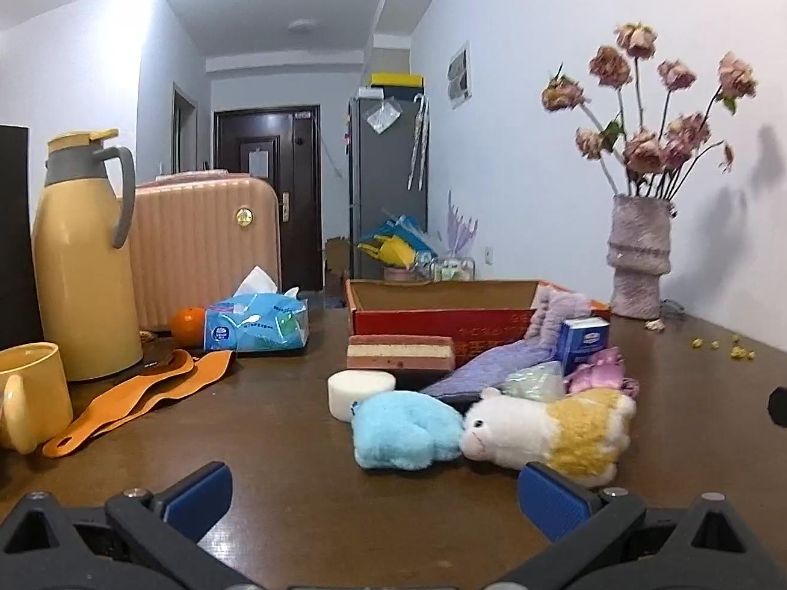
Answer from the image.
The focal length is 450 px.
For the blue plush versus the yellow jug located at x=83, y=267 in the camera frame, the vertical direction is down.
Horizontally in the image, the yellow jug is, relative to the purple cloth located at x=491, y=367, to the left.
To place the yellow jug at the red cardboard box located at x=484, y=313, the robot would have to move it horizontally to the right in the image.
